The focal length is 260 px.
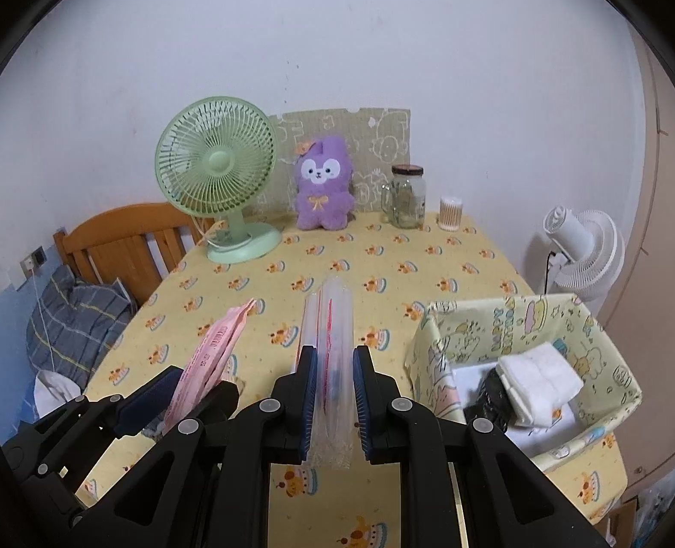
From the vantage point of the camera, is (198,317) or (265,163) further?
(265,163)

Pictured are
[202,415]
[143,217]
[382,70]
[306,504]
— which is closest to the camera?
[202,415]

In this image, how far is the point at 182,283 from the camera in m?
0.451

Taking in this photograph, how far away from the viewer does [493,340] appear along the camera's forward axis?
225mm

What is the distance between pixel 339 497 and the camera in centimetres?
16.0

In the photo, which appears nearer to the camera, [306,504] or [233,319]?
[233,319]

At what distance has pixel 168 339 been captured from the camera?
32.6 cm

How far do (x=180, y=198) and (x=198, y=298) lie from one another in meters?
0.175

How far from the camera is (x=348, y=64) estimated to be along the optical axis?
19.08 inches

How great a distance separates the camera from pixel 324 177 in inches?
21.93

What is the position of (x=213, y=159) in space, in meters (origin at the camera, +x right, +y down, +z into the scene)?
(-0.192, -0.181, 0.355)

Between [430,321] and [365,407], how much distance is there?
13.3cm

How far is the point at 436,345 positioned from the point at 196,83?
0.781m

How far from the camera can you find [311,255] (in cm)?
50.6

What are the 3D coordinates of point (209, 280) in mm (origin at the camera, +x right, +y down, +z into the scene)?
(-239, 9, 455)

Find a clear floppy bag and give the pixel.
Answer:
(329, 333)

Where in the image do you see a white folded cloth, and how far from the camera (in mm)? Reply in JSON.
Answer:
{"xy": [538, 376], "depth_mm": 171}

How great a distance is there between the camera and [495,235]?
69.8cm

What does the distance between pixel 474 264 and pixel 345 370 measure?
16.20 inches

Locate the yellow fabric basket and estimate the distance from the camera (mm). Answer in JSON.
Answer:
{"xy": [525, 320], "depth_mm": 215}
